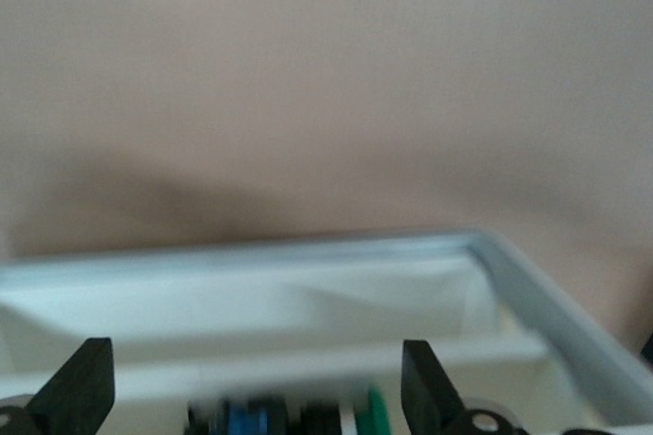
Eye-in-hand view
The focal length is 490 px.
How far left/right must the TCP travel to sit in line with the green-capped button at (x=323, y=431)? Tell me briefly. That's 0.9 inches right.
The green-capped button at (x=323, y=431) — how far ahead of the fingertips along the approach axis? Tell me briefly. About 0.5 inches along the axis.
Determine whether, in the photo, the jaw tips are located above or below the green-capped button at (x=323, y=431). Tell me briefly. The jaw tips appear above the green-capped button at (x=323, y=431) in the photo.
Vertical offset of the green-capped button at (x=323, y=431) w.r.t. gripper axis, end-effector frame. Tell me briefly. Around 1.2 inches down, I think.
